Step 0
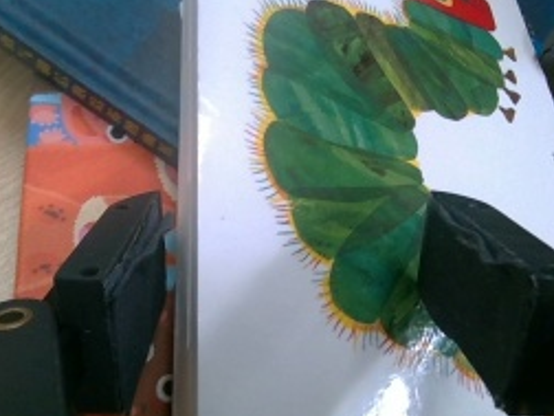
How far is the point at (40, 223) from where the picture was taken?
Approximately 10 cm

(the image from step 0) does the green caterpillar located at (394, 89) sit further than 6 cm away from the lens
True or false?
True

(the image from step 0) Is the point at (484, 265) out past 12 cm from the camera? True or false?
False

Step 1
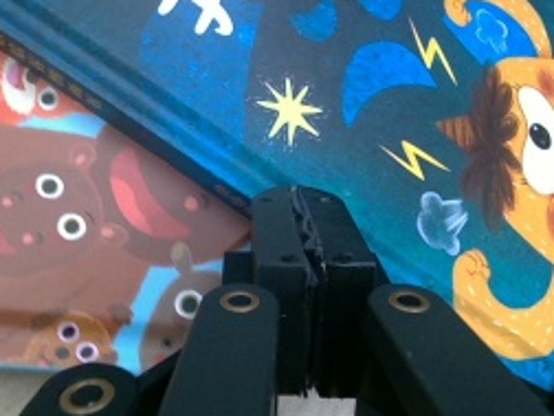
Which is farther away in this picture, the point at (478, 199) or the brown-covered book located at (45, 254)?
The point at (478, 199)

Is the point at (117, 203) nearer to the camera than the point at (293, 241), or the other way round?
The point at (293, 241)

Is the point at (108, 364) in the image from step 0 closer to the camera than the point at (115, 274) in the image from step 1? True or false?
True

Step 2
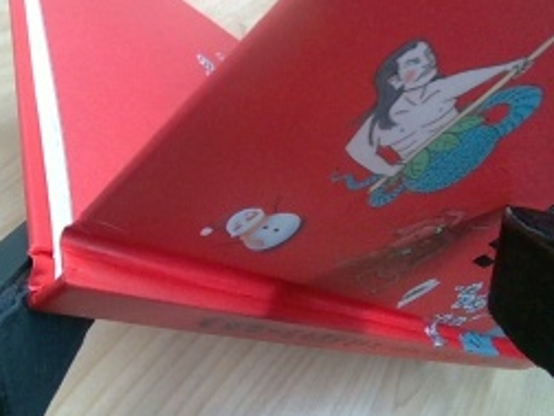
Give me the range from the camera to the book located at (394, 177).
Approximately 8 cm

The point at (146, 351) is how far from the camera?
Approximately 19 cm

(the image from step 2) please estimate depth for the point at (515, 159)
Approximately 9 cm

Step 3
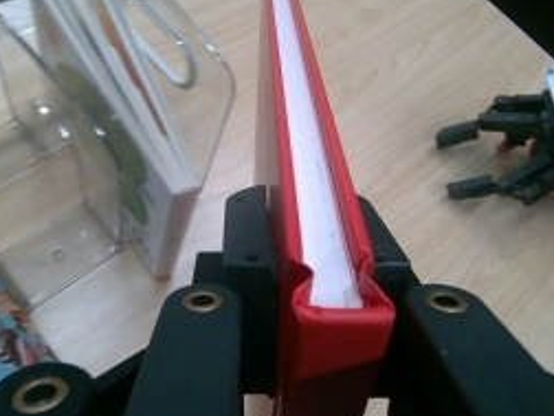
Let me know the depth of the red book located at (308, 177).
Approximately 9 cm

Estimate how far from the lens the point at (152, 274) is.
Approximately 35 cm

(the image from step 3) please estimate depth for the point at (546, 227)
Approximately 50 cm

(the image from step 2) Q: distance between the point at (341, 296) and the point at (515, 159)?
Approximately 5 cm

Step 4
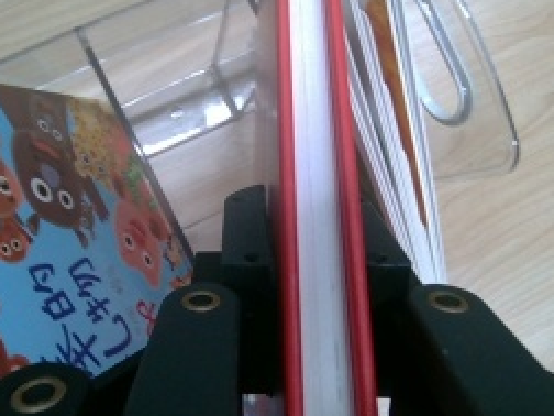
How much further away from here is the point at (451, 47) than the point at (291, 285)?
Approximately 16 cm

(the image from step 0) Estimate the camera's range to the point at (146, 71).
Approximately 12 cm

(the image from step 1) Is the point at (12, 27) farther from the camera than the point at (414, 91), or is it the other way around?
The point at (414, 91)

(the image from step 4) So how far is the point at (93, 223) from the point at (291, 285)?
Approximately 18 cm

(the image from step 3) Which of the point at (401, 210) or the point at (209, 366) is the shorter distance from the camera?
The point at (209, 366)

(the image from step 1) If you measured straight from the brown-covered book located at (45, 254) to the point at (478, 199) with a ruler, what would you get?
Approximately 11 cm

